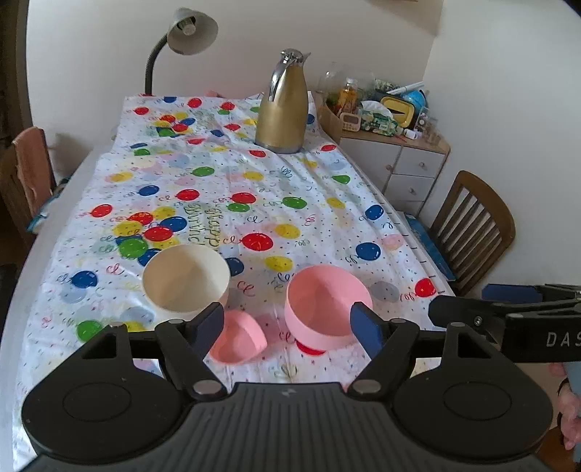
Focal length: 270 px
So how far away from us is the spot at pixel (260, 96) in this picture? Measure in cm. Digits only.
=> 89.3
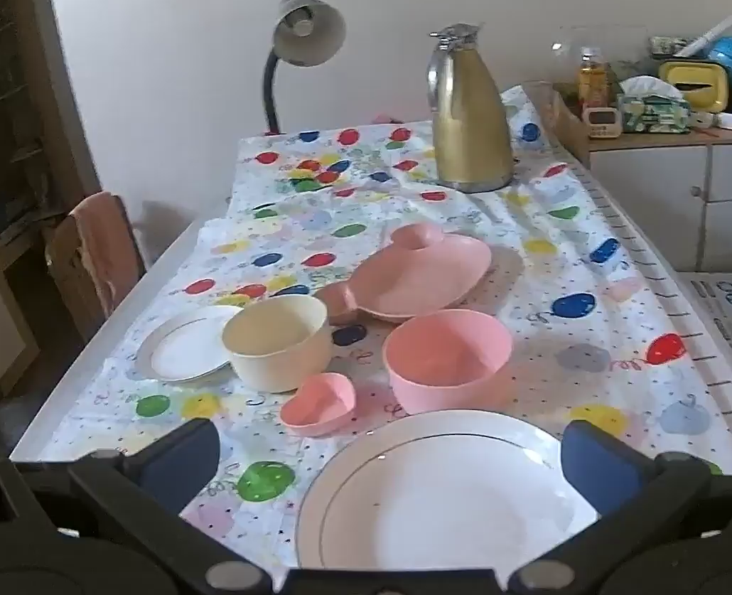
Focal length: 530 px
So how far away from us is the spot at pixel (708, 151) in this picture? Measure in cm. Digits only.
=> 93.1
